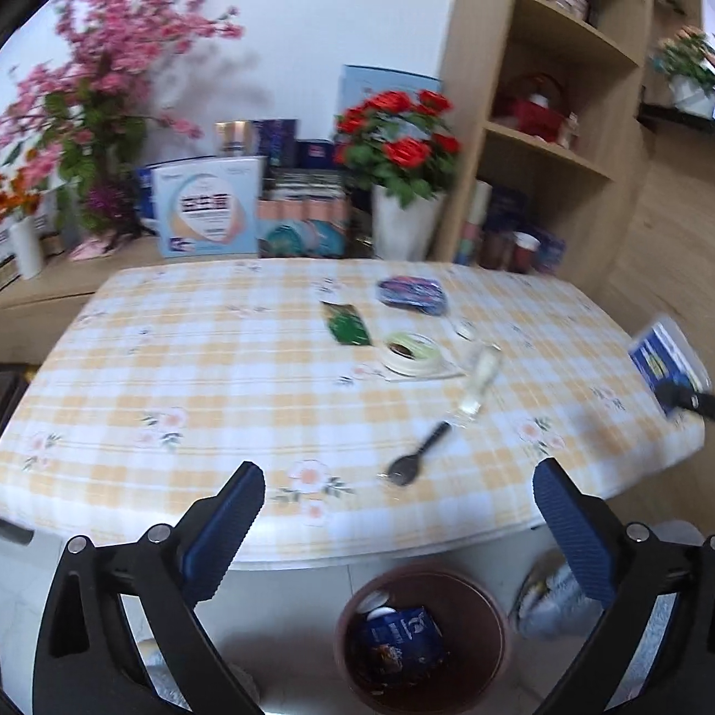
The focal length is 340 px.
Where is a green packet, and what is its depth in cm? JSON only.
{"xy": [350, 325], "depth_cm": 48.5}
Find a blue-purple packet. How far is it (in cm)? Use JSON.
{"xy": [413, 295], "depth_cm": 57.2}
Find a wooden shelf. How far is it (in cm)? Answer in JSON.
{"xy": [535, 141], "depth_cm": 59.0}
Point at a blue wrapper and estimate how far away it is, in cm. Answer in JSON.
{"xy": [399, 633], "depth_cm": 49.1}
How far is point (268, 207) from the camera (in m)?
0.619
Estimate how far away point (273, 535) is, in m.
0.257
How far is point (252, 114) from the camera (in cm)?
71.9
